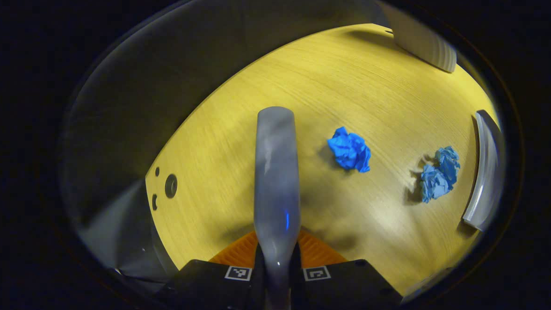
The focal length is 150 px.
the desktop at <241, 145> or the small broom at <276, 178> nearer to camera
The small broom
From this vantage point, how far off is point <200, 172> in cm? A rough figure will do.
Around 19 centimetres
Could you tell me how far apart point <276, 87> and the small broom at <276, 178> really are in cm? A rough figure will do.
Around 16 centimetres
